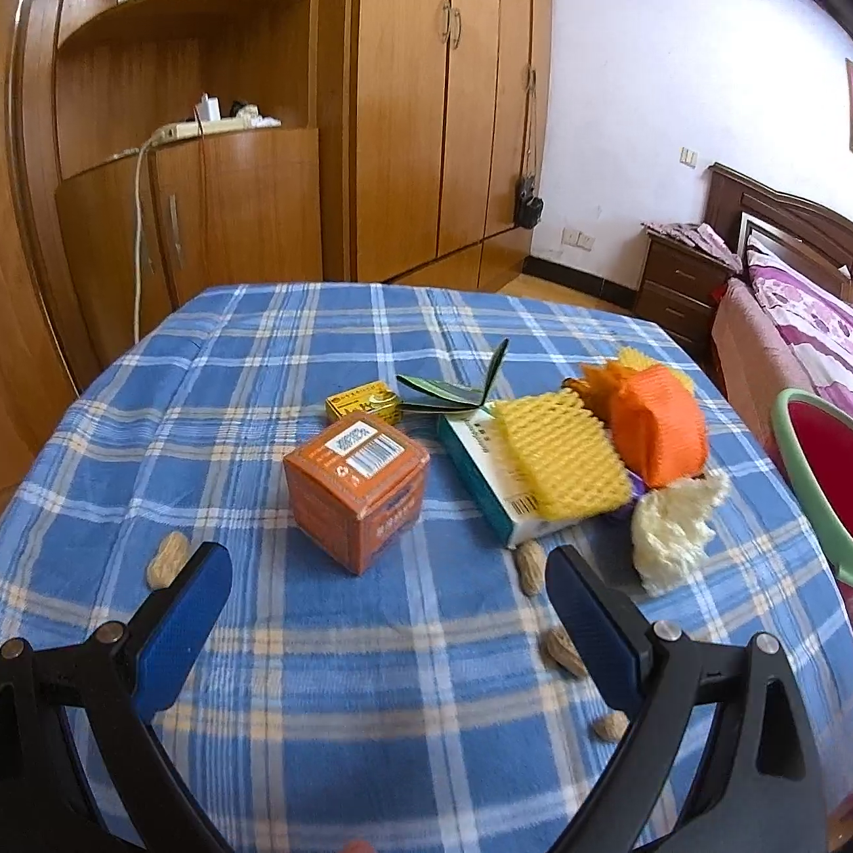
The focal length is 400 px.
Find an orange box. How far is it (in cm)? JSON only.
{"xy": [357, 481], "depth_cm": 15.1}
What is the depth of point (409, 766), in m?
0.111
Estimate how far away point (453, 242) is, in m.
1.213
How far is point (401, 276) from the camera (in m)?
1.052
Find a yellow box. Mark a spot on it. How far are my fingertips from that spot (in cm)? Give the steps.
Where the fingertips would meet: at (389, 539), depth ≈ 13.1 cm
Yellow box: at (375, 398), depth ≈ 24.6 cm
Ahead = object depth - fingertip depth = 24.6 - 13.1 = 11.5 cm
Right of the fingertips ≈ -0.9 cm
Down from the fingertips ≈ -5.7 cm
Distance = √(ahead² + right² + down²) = √(11.5² + (-0.9)² + (-5.7)²) = 12.9 cm
